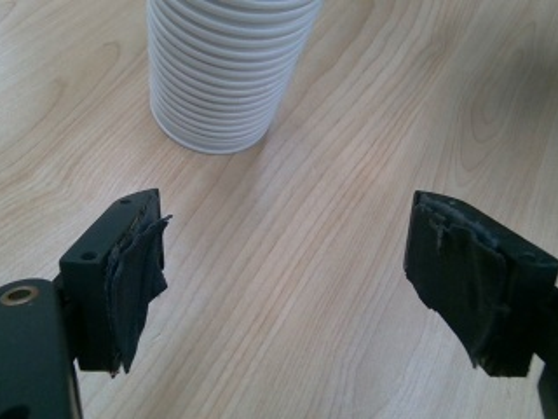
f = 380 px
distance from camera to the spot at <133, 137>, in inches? Around 8 in.
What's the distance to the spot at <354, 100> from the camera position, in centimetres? Around 25 cm.
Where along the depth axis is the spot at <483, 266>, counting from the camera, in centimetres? Around 8 cm.
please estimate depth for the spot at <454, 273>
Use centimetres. Around 9 cm.
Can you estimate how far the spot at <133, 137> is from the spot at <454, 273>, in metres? Around 0.17 m.
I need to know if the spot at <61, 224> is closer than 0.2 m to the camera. Yes.
